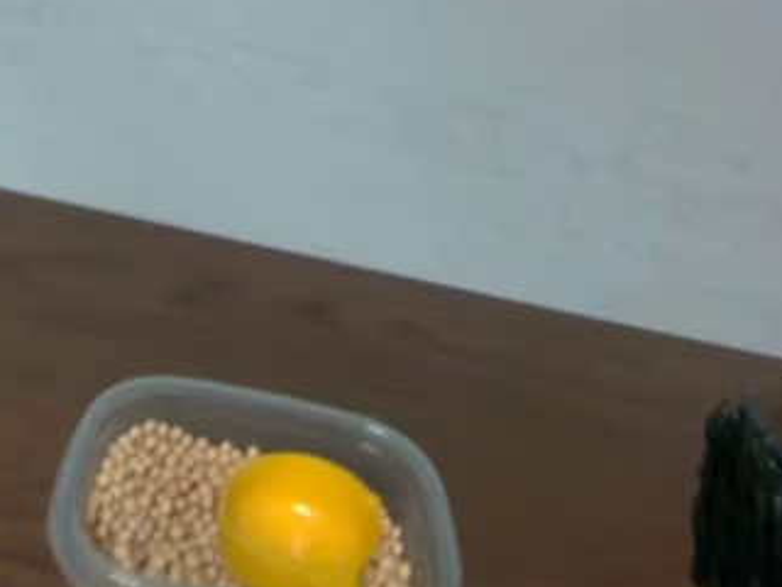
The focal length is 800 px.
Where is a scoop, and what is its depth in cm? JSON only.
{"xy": [299, 509], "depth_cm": 32.3}
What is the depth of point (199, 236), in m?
0.637
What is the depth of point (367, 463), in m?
0.367
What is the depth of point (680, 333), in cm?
69.8
